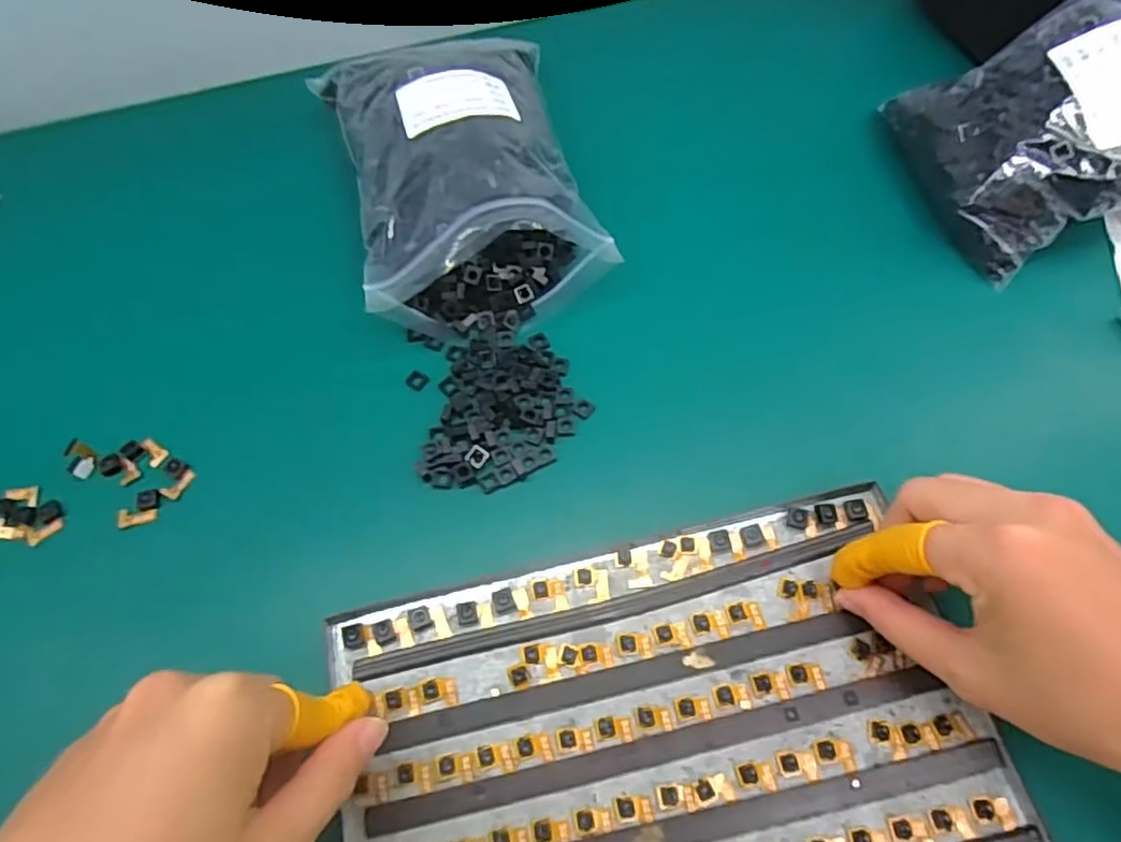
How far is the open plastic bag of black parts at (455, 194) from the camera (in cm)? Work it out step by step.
Edges: (459, 39), (531, 317)
Actual span ≈ 15.4 cm
Apparent span = √((531 − 459)² + (317 − 39)²) = 287 px
Focal length ≈ 680 px
Distance = focal length × actual span / apparent span = 680 × 15.4 / 287 = 36.5 cm
